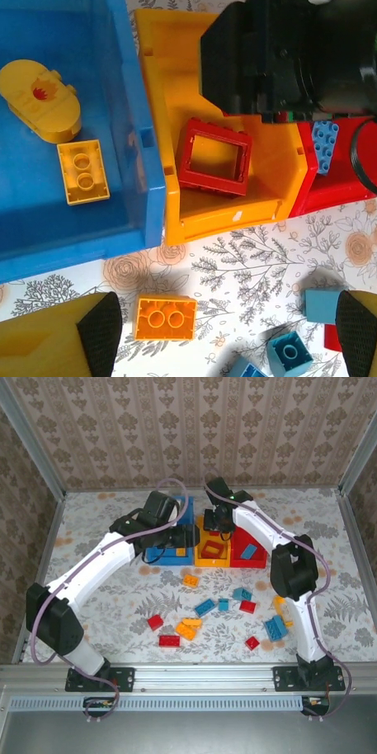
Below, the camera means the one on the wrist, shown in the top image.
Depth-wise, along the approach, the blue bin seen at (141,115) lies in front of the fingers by 12.1 centimeters.
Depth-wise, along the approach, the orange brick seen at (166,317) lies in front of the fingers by 11.8 centimeters.
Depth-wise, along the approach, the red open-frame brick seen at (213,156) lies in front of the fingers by 23.3 centimeters.
